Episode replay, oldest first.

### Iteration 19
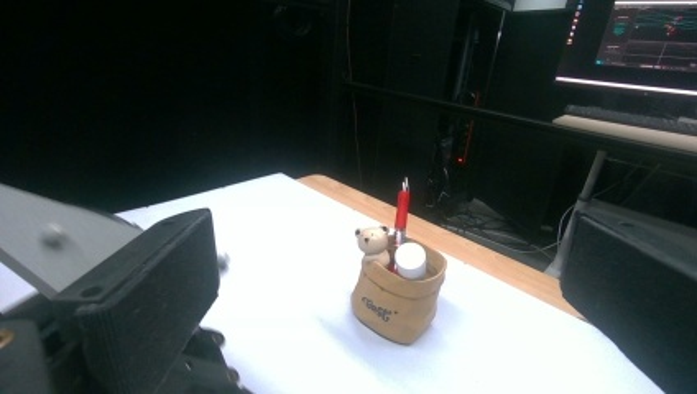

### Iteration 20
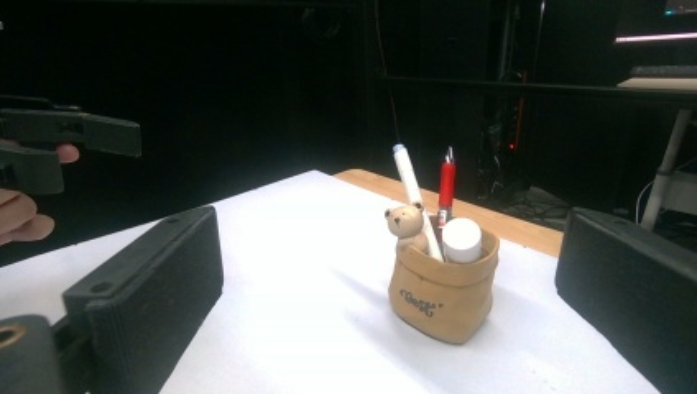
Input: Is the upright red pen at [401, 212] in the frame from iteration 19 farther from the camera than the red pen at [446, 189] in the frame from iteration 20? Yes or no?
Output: yes
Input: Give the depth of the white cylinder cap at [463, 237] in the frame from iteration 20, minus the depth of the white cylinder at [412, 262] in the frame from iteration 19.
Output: -5.5 cm
